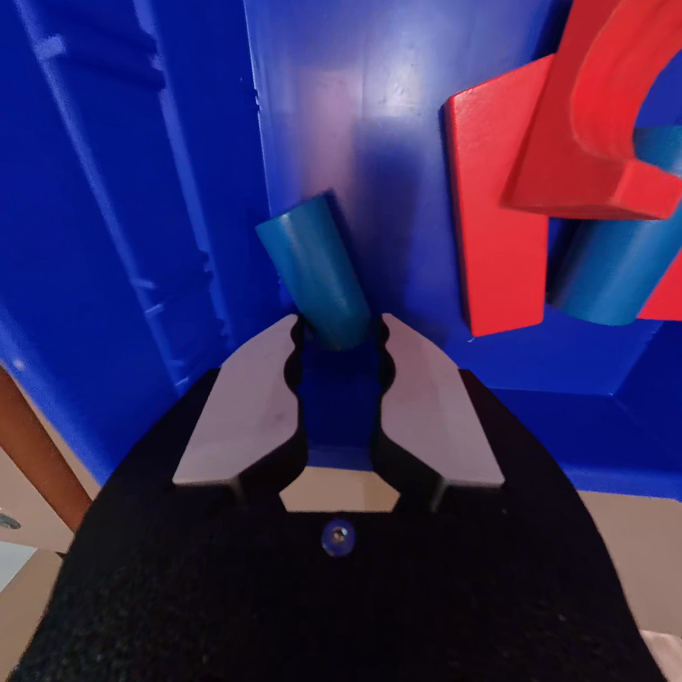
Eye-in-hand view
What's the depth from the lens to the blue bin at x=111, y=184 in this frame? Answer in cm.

6 centimeters.

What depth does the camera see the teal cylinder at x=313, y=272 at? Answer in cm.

I'd estimate 11 centimeters.

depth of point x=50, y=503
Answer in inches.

That's 10 inches.

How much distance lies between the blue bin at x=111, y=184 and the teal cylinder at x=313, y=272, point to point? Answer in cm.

Close to 7 centimeters.

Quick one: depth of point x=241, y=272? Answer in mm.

Roughly 109 millimeters from the viewpoint.

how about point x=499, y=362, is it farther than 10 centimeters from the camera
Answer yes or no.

Yes.

